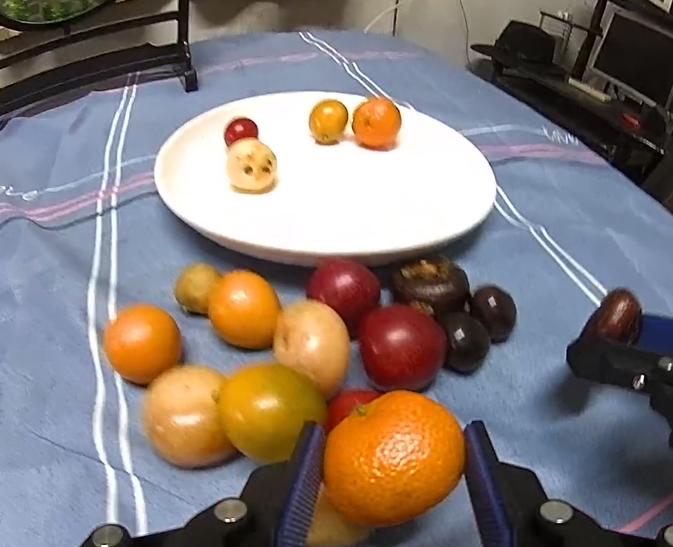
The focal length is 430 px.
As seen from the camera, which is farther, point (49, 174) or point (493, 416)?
point (49, 174)

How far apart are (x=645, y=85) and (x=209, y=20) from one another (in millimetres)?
1409

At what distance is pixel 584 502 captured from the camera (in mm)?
146

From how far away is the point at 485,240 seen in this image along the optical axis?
29.0 cm

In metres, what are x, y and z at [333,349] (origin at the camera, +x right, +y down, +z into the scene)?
(-0.001, 0.031, 0.174)

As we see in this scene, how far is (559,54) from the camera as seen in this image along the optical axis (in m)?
1.228

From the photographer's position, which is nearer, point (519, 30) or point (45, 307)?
point (45, 307)

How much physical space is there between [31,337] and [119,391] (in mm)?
80

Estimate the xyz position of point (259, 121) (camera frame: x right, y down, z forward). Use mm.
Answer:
(-75, -144, 380)

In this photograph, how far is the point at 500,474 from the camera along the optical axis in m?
0.081

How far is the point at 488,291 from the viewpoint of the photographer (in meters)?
0.220

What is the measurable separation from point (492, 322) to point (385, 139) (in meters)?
0.213

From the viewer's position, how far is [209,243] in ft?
0.888

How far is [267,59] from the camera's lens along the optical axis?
58.0cm

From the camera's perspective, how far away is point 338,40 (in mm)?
671

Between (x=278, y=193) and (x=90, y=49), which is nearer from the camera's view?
(x=278, y=193)

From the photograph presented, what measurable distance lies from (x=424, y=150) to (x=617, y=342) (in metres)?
0.271
